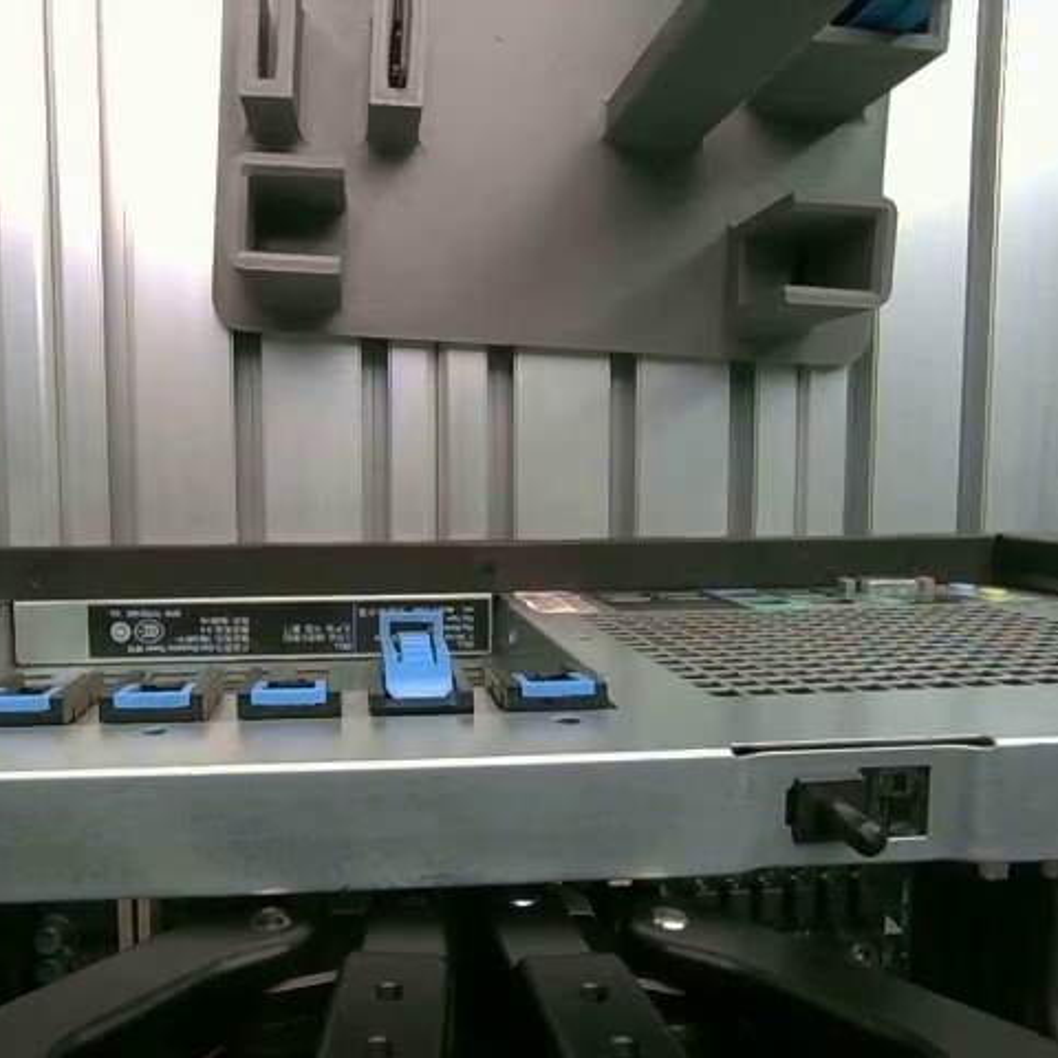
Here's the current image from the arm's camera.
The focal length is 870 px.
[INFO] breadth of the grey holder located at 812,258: 46 millimetres
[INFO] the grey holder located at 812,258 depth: 257 millimetres
